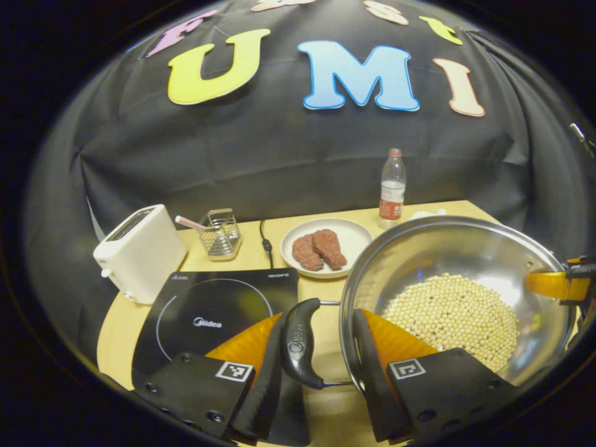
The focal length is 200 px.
In the depth comparison of the steel pot at (454, 254) and the black induction cooktop at (213, 310), the closer one is the steel pot.
The difference in camera distance, the surface at (262, 146) minus the surface at (295, 364), is 43.2 cm.
Of the pair the surface at (228, 147) and the surface at (282, 367), the one farther out is the surface at (228, 147).
The estimated depth of the surface at (258, 81) from the camera is 40.4 cm.
The actual distance between the black induction cooktop at (213, 310) and the steel pot at (454, 254) is close to 37.0 cm.
Comparing how far the surface at (169, 207) and the surface at (349, 221) are from the camera, the farther is the surface at (169, 207).
Between the surface at (258, 81) and the surface at (169, 207), the distance is 54.1 cm.
